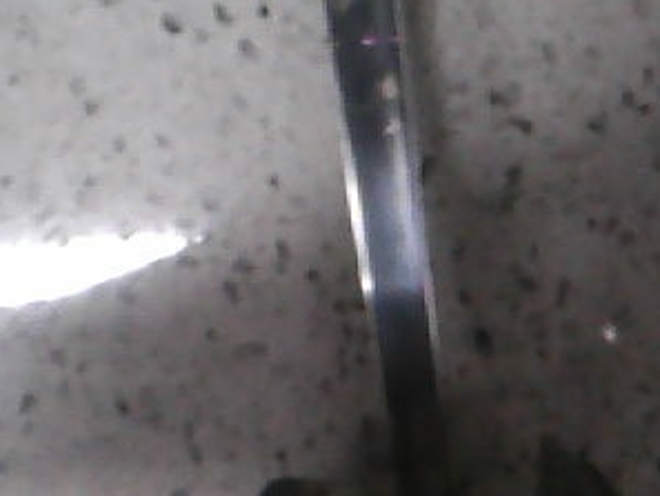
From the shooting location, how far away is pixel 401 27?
0.118 m

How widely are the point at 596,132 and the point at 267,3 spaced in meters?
0.039

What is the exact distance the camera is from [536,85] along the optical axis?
12.0 centimetres

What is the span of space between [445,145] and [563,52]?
0.016 m

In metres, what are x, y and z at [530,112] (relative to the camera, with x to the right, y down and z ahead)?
(0.022, -0.015, 0.121)

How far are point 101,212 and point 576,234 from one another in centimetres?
5.4

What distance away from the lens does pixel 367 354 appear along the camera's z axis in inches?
5.00

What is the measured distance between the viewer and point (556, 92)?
120 mm

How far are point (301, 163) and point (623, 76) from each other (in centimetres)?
3.7

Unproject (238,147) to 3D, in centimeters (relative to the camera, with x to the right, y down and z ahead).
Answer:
(-1.0, -1.1, 12.2)

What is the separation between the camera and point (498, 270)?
0.124 metres

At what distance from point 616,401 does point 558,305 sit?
14 millimetres

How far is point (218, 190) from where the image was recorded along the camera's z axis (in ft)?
0.405

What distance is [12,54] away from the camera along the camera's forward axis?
0.396ft

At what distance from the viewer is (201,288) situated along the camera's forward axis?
126 millimetres

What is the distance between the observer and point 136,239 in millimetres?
125

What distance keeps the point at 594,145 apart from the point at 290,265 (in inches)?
1.46

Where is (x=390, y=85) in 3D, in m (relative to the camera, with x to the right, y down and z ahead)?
(0.007, -0.018, 0.119)
